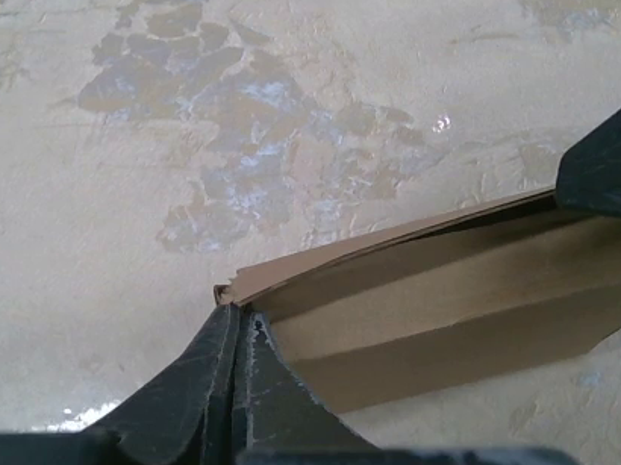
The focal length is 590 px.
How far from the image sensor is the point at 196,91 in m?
0.277

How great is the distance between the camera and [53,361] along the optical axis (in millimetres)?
227

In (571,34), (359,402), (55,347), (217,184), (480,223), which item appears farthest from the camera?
(571,34)

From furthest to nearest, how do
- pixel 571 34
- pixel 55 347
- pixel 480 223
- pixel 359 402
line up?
pixel 571 34 > pixel 55 347 > pixel 359 402 > pixel 480 223

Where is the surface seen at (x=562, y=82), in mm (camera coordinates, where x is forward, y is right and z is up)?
(288, 120, 72)

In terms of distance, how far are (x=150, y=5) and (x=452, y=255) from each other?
0.218 metres

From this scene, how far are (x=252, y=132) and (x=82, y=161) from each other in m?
0.078

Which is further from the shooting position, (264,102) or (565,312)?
(264,102)

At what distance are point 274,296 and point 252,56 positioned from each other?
6.69 inches

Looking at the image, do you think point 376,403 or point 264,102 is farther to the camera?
point 264,102

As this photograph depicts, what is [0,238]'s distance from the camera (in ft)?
0.804

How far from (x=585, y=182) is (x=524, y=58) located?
0.630 ft

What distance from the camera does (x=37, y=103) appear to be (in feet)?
0.891

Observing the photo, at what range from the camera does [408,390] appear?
0.208 metres

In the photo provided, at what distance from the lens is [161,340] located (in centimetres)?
23.2

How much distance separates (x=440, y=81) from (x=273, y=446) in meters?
0.243

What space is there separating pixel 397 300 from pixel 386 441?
8.7 centimetres

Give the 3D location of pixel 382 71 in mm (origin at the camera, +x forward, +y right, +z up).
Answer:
(286, 34, 77)

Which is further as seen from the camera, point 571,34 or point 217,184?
point 571,34

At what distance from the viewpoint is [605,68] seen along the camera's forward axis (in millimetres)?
292

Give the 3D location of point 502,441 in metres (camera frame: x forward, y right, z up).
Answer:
(0.224, 0.071, -0.078)

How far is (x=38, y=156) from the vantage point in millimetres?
261

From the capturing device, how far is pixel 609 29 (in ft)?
0.989
